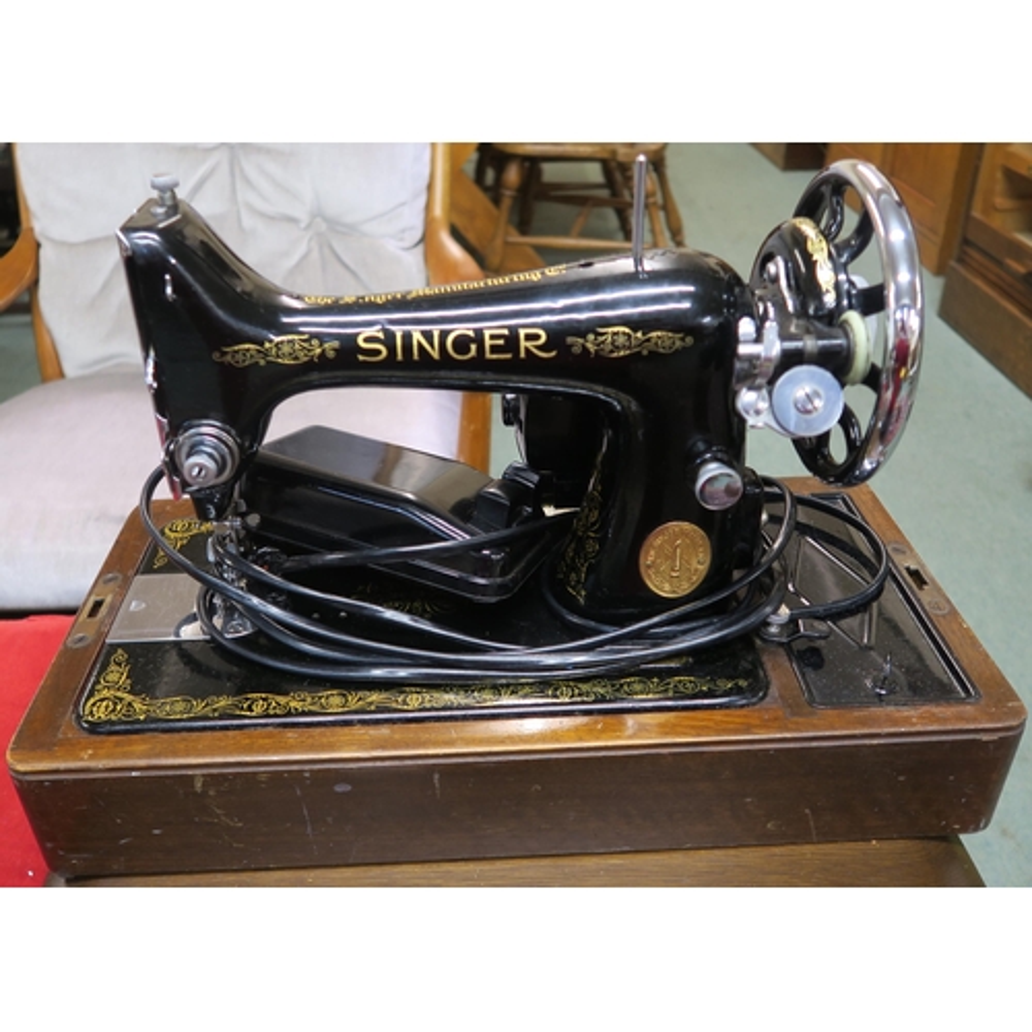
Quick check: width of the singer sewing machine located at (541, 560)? 37.8 cm
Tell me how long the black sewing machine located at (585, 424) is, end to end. 35.7 cm
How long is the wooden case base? 46.6 cm
